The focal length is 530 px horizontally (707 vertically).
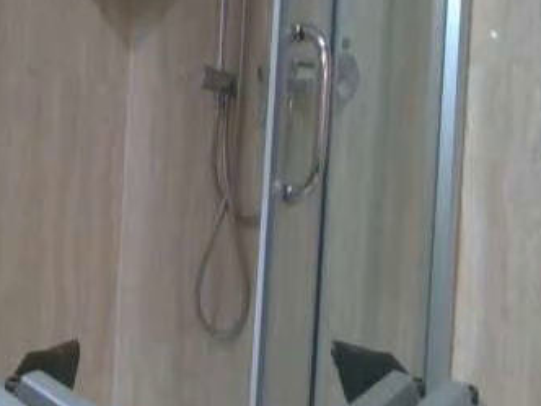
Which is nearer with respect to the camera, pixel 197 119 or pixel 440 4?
pixel 440 4

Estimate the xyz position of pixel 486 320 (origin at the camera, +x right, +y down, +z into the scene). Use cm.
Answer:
(33.1, 13.6, 89.9)

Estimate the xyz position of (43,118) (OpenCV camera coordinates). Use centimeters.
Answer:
(-55.7, -15.7, 122.2)

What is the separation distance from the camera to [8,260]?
117.0 cm

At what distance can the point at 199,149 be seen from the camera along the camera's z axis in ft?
4.136

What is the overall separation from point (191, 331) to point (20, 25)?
2.237 ft

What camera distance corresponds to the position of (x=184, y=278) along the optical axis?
4.176 feet

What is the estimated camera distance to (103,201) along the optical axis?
137.9 centimetres

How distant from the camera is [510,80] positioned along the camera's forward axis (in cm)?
88.6

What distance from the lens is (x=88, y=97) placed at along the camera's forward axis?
132.4 cm

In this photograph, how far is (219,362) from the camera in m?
1.208

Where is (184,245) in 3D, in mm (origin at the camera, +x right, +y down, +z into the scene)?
(-211, 76, 1277)

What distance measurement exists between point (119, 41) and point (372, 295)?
2.755ft

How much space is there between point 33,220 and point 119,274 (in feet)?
0.918

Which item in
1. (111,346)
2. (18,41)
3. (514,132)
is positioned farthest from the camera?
(111,346)

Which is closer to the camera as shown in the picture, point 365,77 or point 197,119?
point 365,77

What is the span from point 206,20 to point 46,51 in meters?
0.397

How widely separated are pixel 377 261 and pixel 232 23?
0.508 metres

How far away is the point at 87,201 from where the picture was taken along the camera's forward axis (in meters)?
1.337

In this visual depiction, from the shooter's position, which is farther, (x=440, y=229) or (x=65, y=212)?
(x=65, y=212)

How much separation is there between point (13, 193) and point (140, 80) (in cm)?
40.9

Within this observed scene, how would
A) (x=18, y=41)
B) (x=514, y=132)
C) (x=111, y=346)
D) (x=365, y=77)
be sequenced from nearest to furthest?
(x=514, y=132), (x=365, y=77), (x=18, y=41), (x=111, y=346)

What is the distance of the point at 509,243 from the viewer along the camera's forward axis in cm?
88.4
